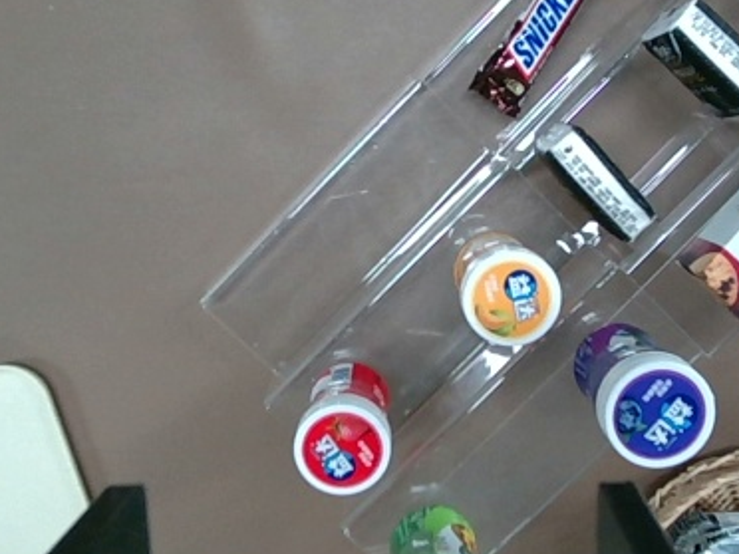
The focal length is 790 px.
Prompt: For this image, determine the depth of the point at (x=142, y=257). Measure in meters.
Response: Roughly 0.59 meters.

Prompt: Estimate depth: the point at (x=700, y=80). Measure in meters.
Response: Roughly 0.44 meters.

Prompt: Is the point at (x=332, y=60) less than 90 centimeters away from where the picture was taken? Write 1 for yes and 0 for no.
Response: 1

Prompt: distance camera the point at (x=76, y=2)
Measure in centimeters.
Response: Roughly 56 centimeters.

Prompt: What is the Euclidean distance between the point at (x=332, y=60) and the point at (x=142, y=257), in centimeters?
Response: Roughly 20 centimeters.

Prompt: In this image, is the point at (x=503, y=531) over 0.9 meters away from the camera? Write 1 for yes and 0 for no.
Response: 0

